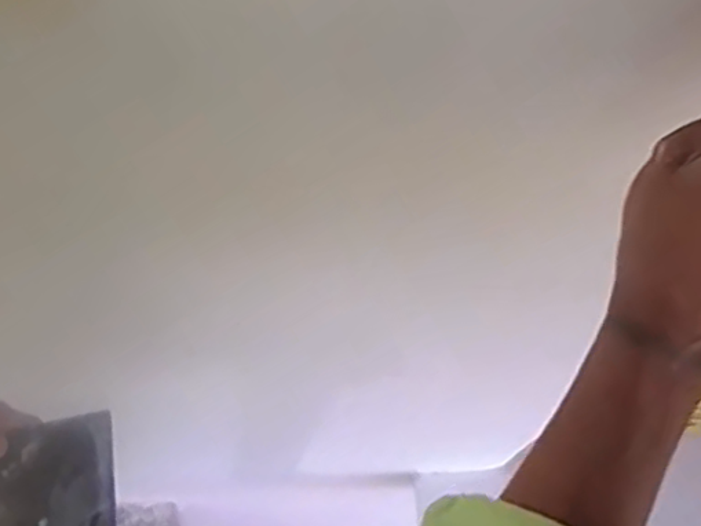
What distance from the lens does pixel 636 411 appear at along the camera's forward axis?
333 mm

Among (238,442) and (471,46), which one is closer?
(471,46)

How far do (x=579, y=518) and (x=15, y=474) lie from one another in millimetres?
336

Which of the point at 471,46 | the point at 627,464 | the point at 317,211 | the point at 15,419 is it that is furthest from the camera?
the point at 317,211

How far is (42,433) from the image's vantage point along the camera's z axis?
0.480 m

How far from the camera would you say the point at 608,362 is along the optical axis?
34.5 cm

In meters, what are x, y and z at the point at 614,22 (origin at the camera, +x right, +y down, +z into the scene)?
(0.115, -0.105, 0.364)

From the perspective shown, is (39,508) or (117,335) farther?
(117,335)

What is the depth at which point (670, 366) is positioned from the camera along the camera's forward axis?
33.2 centimetres

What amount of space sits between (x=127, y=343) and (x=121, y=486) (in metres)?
0.271

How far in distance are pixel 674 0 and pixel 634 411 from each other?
0.570 feet

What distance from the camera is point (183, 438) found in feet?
4.798

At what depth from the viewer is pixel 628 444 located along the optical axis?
1.096 feet

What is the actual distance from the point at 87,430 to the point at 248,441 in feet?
3.323

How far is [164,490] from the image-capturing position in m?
1.470

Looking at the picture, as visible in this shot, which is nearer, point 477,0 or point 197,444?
point 477,0

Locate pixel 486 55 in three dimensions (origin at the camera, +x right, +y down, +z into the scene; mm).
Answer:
(62, -95, 380)

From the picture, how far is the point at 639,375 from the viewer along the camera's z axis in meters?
0.333

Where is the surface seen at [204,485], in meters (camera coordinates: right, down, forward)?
(-0.283, 0.431, 1.510)

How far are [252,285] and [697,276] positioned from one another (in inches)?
44.29

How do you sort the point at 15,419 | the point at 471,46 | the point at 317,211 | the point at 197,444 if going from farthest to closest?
the point at 197,444, the point at 317,211, the point at 15,419, the point at 471,46

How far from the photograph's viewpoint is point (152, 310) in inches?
54.96

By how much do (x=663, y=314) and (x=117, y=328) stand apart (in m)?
1.203
